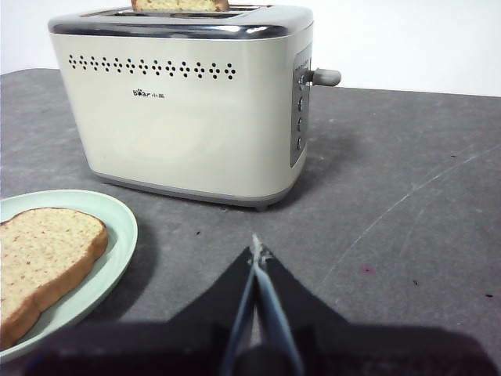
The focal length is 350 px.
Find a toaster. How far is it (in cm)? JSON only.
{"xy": [190, 101], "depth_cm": 30.9}
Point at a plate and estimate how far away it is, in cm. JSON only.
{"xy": [92, 286], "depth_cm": 28.2}
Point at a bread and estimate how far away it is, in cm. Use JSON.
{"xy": [52, 246], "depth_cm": 29.6}
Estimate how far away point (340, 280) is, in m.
0.286
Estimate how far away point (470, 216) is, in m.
0.351
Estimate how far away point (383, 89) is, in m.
0.702
